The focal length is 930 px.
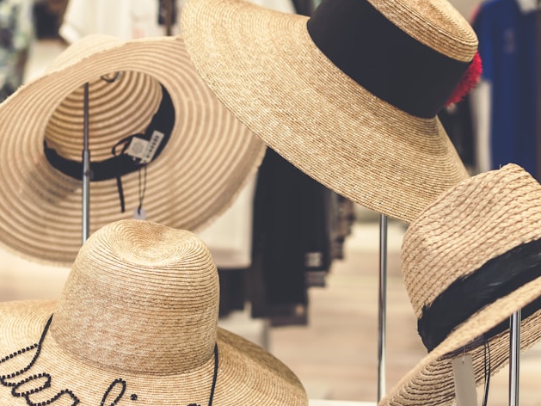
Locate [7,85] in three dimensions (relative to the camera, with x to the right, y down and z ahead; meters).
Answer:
(-1.48, -0.66, 5.32)

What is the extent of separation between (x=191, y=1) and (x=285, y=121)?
9.8 inches

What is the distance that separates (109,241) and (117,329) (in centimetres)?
10

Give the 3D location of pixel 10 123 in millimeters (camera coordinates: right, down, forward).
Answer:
(-359, -110, 1309)

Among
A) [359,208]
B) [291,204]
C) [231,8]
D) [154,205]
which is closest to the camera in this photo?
[231,8]

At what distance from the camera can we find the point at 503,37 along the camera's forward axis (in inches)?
133

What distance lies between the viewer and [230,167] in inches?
56.9

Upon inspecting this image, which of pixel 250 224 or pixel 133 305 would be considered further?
pixel 250 224

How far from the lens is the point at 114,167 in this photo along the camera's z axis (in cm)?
146

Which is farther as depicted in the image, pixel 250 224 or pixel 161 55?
pixel 250 224

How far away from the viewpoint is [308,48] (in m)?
1.15

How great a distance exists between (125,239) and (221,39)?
27 centimetres

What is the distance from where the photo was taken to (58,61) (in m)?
1.26

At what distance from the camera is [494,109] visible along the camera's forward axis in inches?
135

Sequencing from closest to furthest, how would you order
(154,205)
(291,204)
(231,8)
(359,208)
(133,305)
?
(133,305)
(231,8)
(154,205)
(291,204)
(359,208)

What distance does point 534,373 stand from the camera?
10.5 feet

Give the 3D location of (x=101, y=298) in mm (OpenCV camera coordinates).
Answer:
(-182, 104, 1025)

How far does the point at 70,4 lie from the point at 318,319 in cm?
193

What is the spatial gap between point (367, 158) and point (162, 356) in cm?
32

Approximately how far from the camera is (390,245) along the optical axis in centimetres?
528

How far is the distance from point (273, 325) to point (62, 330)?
1.59 metres

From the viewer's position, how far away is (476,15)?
3.42 meters
